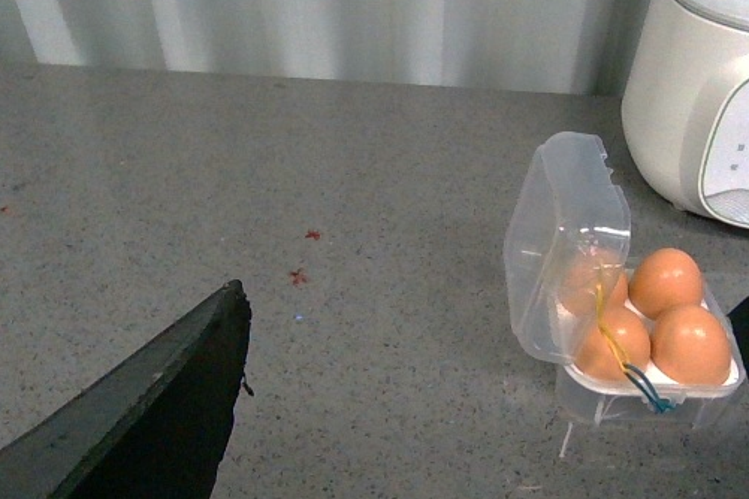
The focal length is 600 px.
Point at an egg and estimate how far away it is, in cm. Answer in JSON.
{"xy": [689, 341], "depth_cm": 30.8}
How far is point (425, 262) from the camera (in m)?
0.434
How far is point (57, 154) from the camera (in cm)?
53.4
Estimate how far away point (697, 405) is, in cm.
31.5
